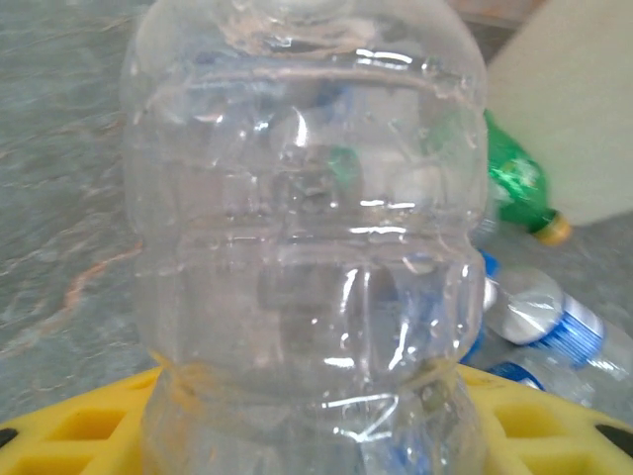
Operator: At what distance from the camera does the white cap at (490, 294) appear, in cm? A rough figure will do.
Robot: around 29 centimeters
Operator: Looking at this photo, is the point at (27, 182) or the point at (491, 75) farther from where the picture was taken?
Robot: the point at (491, 75)
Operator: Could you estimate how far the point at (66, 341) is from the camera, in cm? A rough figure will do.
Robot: around 21 centimeters
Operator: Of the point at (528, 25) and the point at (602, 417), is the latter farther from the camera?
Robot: no
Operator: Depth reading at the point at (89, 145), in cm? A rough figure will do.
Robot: around 25 centimeters
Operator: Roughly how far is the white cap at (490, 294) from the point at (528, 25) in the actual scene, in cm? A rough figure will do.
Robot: around 28 centimeters
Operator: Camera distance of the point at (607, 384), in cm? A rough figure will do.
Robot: around 36 centimeters
